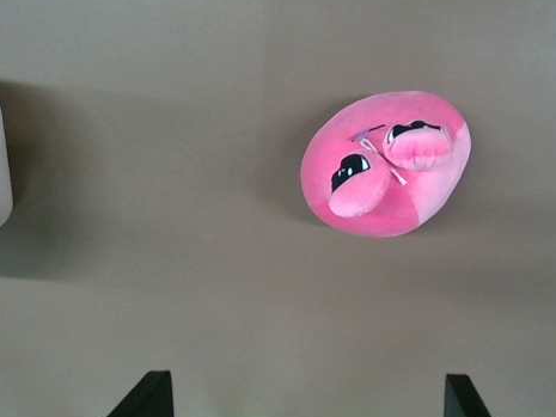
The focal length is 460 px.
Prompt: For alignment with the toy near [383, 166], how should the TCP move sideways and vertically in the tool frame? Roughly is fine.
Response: 4 centimetres to the right; 8 centimetres up

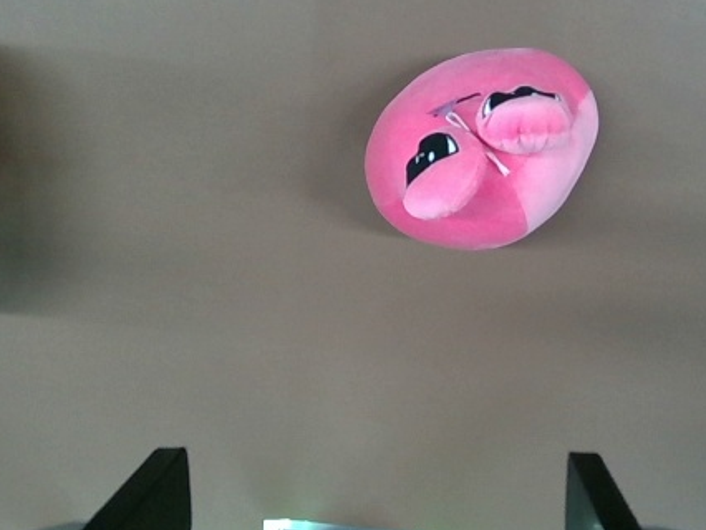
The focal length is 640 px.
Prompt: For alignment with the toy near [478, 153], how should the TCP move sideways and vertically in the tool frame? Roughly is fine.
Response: 4 centimetres to the right; 8 centimetres up

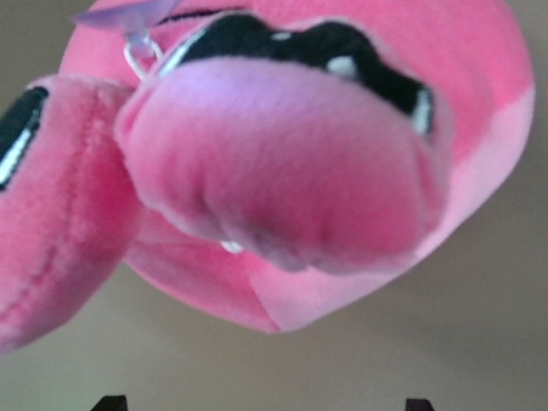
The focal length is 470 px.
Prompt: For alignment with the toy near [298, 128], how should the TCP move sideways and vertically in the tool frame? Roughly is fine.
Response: 1 centimetre to the right; 9 centimetres up

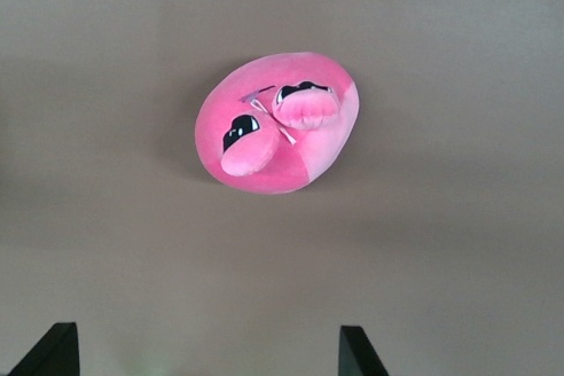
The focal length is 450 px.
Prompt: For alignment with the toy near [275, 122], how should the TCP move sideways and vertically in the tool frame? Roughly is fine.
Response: 4 centimetres to the right; 8 centimetres up

